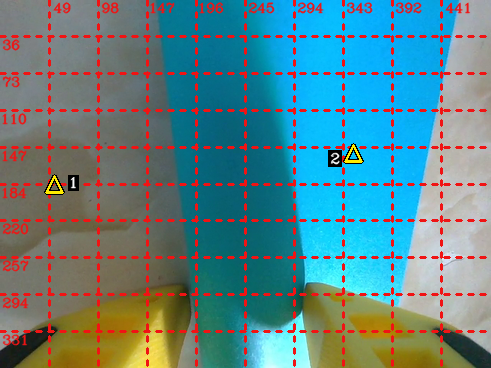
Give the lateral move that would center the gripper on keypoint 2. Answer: 1.3 inches to the right, more or less.
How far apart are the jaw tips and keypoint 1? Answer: 2.4 inches from the fingertips.
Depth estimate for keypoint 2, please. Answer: Looks like 3.6 inches.
